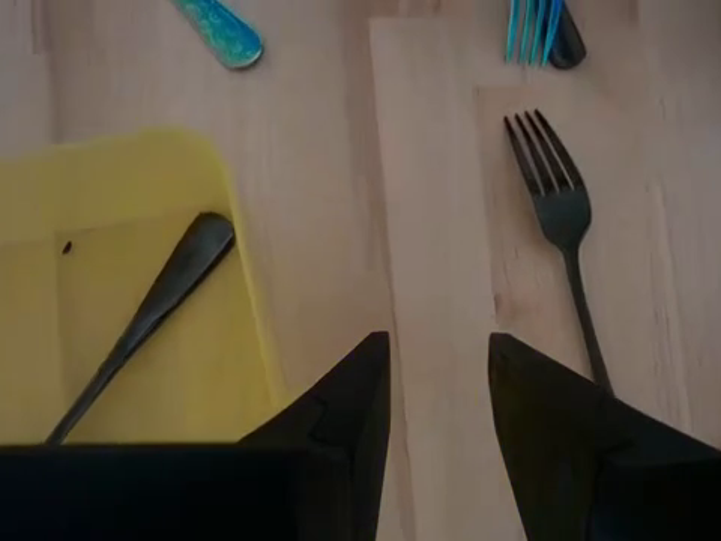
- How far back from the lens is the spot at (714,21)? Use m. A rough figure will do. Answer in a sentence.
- The depth of the spot at (714,21) is 0.24 m.
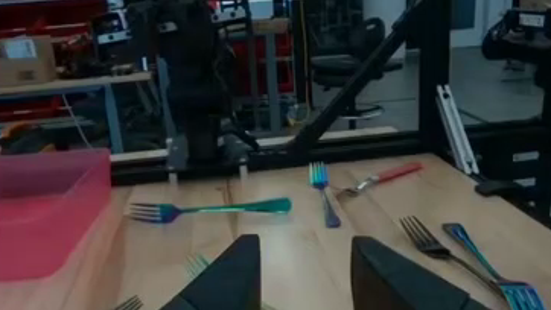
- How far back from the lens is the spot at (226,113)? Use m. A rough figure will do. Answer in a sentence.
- The depth of the spot at (226,113) is 0.74 m.
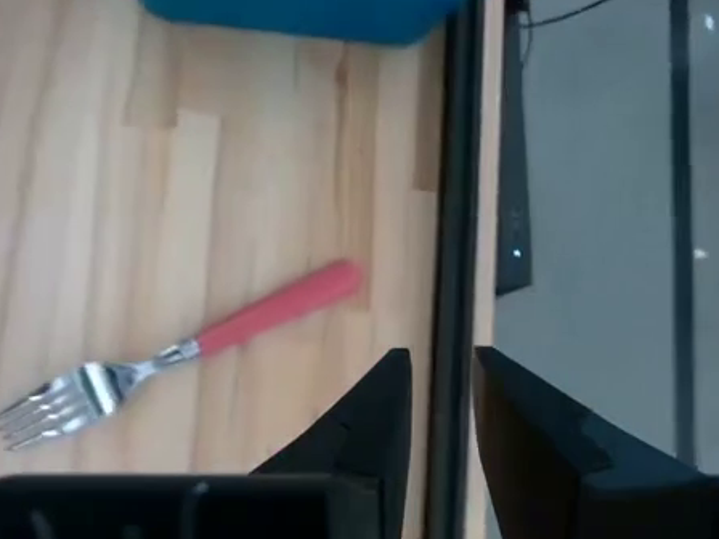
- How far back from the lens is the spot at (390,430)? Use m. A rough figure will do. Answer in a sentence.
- The depth of the spot at (390,430) is 0.07 m.
